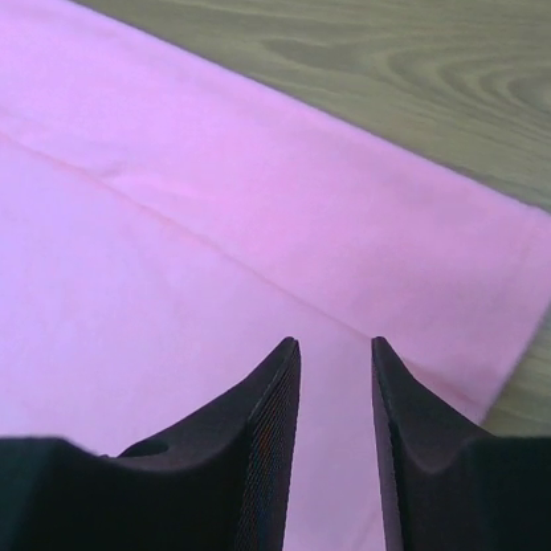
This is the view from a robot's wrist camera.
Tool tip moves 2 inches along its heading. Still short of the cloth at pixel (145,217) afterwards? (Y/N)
Y
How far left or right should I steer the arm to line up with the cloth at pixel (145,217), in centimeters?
9.1 left
